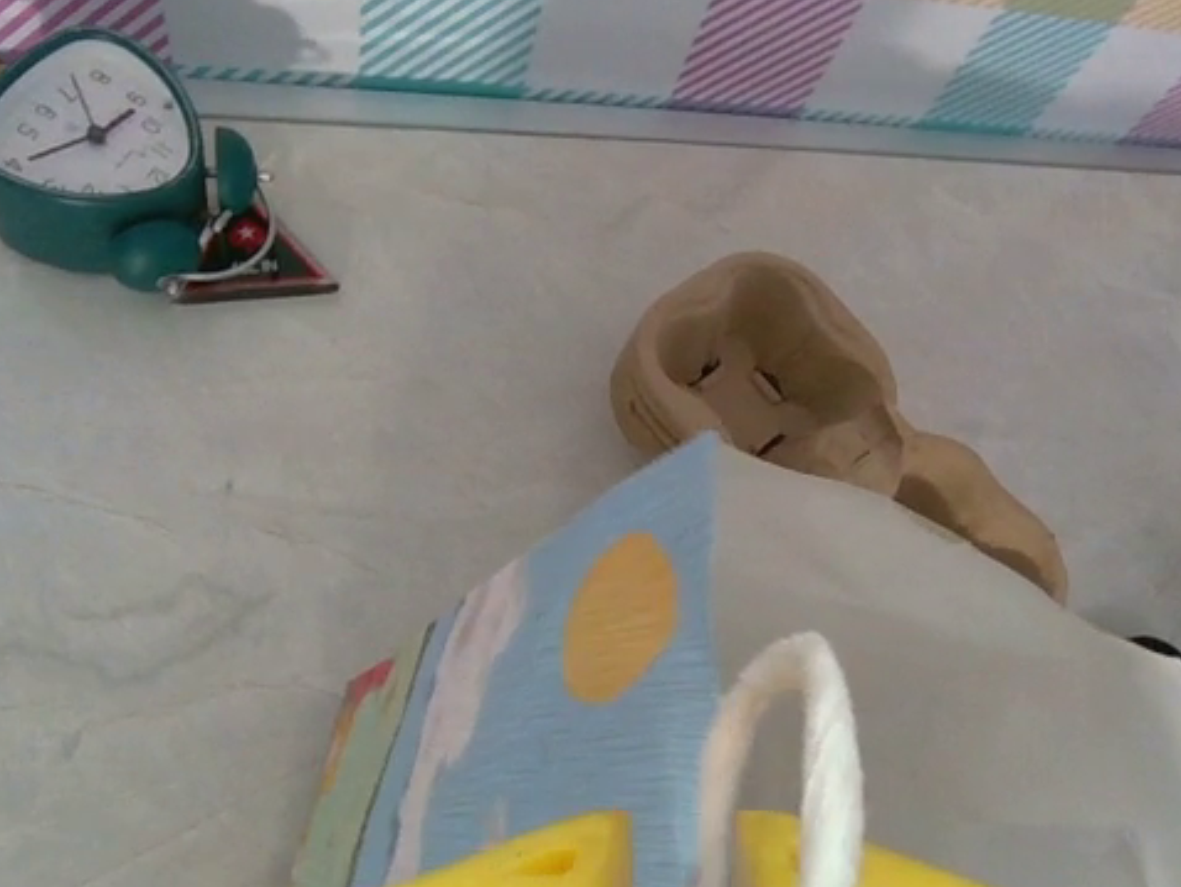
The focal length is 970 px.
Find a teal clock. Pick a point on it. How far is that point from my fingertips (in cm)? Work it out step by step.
Where the fingertips would meet: at (686, 864), depth ≈ 9.3 cm
Teal clock: at (85, 134), depth ≈ 38.2 cm
Forward = object depth − fingertip depth = 38.2 − 9.3 = 28.9 cm
Right of the fingertips ≈ -23.6 cm
Down from the fingertips ≈ -17.9 cm
Straight-line distance = √(forward² + right² + down²) = √(28.9² + (-23.6)² + (-17.9)²) = 41.4 cm
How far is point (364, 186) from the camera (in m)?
0.470
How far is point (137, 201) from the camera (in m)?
0.378
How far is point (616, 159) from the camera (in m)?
0.525
